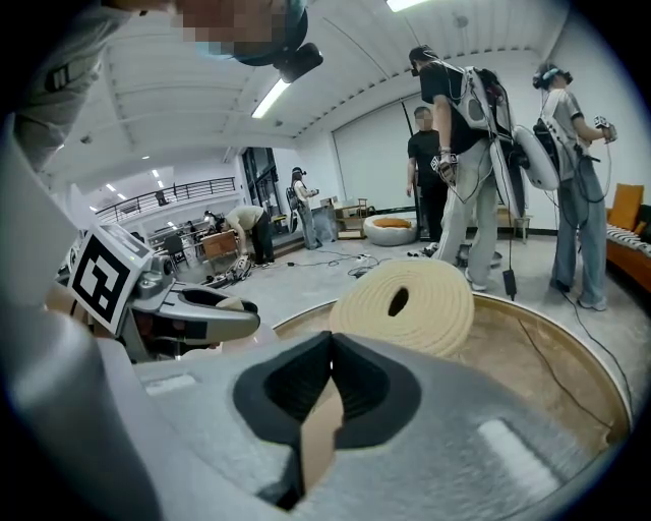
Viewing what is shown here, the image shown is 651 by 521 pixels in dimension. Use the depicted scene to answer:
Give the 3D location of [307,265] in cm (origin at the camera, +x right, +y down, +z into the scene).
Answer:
(-29.8, 10.6, 222.0)

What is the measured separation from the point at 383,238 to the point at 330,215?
4.975 feet

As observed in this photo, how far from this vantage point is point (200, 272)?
254.1cm

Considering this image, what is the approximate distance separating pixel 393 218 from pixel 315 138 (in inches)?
113.23

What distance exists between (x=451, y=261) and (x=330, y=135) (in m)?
3.826

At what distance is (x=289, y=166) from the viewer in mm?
4263

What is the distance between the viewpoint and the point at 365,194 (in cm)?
331.9

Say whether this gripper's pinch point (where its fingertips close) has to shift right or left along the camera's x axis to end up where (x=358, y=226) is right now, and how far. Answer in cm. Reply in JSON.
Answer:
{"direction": "right", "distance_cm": 69.4}

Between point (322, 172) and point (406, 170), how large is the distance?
200.9 centimetres

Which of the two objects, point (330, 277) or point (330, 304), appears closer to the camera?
point (330, 304)

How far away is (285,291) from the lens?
1.541m

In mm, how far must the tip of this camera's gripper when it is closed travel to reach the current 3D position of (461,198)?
1081

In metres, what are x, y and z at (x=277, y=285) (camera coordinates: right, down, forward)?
(-0.600, 0.326, 1.742)

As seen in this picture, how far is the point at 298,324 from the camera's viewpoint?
12.82 inches

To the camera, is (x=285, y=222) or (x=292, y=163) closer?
(x=292, y=163)

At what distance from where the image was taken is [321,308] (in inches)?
13.84

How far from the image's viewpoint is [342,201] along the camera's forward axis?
129.06 inches

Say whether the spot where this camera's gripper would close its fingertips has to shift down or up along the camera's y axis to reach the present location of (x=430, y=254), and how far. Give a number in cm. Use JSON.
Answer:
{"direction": "up", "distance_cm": 8.4}

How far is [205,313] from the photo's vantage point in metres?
0.112

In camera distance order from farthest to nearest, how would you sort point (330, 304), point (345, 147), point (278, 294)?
point (345, 147)
point (278, 294)
point (330, 304)

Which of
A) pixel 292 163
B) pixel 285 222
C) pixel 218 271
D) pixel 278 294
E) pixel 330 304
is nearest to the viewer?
pixel 330 304

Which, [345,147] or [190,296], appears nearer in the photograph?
[190,296]

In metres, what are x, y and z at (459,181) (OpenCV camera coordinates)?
(0.768, -0.447, 0.680)

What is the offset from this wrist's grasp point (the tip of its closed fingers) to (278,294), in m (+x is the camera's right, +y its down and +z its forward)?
(-0.505, 0.325, 1.403)

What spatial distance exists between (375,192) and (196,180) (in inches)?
339.17

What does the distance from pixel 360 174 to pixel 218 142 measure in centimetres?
330.2

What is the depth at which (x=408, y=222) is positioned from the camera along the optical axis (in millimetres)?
2292
